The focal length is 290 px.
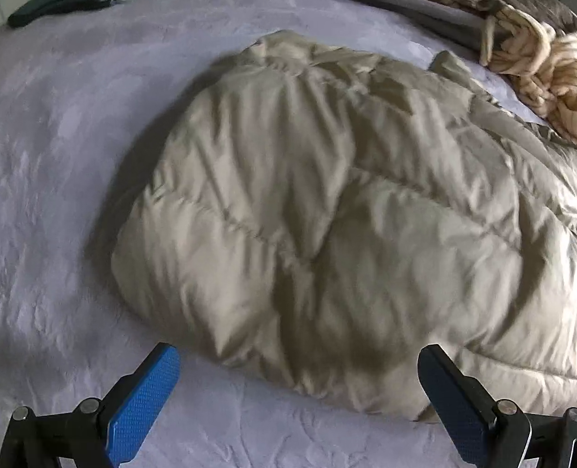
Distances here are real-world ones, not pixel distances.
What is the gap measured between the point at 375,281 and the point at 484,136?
0.449 feet

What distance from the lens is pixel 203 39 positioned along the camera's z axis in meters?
0.240

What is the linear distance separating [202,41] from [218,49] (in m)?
0.025

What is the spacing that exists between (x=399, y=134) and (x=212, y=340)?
151 mm

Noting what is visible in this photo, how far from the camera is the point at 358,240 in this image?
0.142m

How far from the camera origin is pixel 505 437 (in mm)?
42

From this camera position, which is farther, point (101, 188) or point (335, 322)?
point (101, 188)

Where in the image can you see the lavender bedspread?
[26, 206]

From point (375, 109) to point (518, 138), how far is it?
15.2 centimetres

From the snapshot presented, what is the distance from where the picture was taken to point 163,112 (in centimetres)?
19.4

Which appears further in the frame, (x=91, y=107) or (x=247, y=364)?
(x=91, y=107)

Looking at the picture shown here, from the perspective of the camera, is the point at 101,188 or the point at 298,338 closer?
the point at 298,338

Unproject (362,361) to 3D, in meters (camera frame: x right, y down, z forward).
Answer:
(0.036, 0.061, 0.126)

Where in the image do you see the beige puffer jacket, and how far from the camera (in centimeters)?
[354, 224], 14.4 centimeters

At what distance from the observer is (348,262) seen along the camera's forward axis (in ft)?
0.460

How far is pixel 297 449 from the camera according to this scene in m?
0.128

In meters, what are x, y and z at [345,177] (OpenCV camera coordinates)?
(0.031, -0.031, 0.153)

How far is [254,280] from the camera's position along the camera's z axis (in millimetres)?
134

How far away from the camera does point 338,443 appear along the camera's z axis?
0.131m
